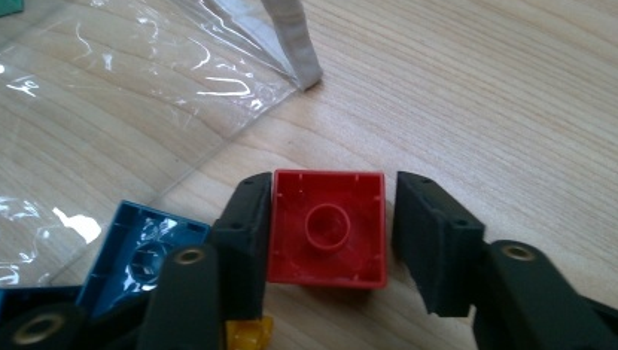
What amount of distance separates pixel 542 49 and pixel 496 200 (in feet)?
0.218

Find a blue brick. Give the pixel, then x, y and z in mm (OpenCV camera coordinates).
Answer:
(140, 247), at (-53, 23, 101)

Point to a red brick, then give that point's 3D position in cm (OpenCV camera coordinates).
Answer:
[328,225], at (0.5, 1.4, 9.0)

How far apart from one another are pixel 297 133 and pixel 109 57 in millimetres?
88

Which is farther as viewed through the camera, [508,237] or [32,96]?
[32,96]

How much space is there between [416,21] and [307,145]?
71mm

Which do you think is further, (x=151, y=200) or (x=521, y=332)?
(x=151, y=200)

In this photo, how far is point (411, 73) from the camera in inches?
5.00

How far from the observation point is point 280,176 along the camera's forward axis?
90 millimetres

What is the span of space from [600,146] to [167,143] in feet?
0.518

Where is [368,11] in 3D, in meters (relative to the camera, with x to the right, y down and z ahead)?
(0.025, -0.070, 0.137)

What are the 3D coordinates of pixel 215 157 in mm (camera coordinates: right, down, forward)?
(-35, -7, 121)

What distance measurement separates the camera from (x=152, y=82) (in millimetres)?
131

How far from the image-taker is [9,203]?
0.119m

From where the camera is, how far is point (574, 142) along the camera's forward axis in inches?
4.55

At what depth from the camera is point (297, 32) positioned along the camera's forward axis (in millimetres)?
103

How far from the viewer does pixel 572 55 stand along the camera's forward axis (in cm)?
12.6

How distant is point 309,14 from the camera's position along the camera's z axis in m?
0.138

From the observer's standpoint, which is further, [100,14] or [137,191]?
[100,14]
